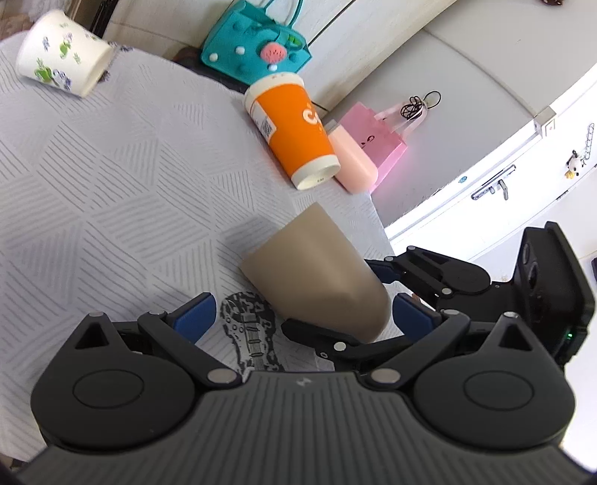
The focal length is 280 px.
Any idea how wide the tan cup is, in cm? Number only.
6.6
Is the tan cup or is the pink bag the farther one from the camera?
pink bag
